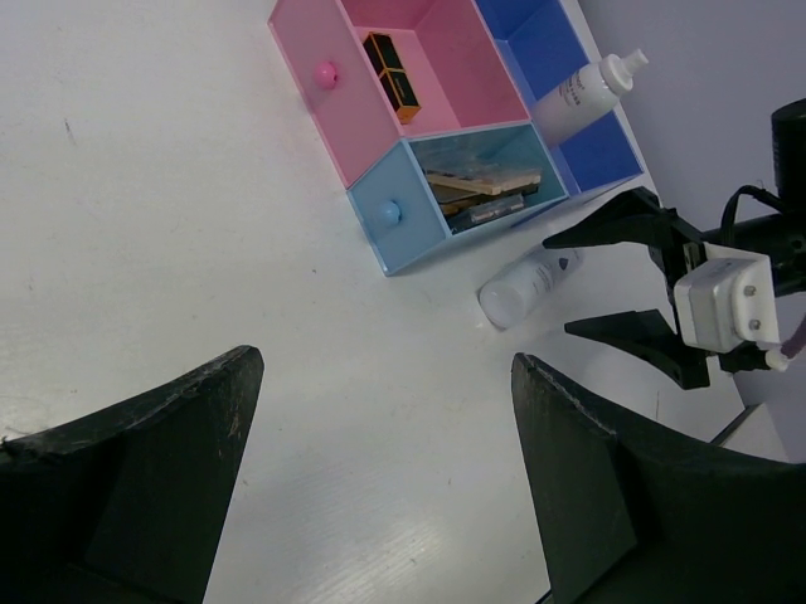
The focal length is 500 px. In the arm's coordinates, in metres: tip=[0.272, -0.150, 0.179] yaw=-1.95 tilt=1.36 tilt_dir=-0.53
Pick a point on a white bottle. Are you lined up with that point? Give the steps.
White bottle: at (595, 88)
Spot straight below the gripper: (216, 437)
Error right in the picture ≈ 0.219 m
Error up in the picture ≈ 0.288 m
Picture right, in the arm's axes = (cos(yaw), sin(yaw)) = (cos(-1.95), sin(-1.95)) = (-0.370, -0.929)
Picture up, in the arm's axes = (-sin(yaw), cos(yaw)) = (0.929, -0.370)
Move = error right · picture right + error up · picture up = 0.219 · (-0.370, -0.929) + 0.288 · (0.929, -0.370) = (0.187, -0.310) m
Target = tip + move = (0.272, -0.150) + (0.187, -0.310) = (0.459, -0.460) m
Length of the move = √(0.187² + (-0.310)²) = 0.362 m
Lined up (within 0.02 m)? 0.362 ≥ 0.02, so no
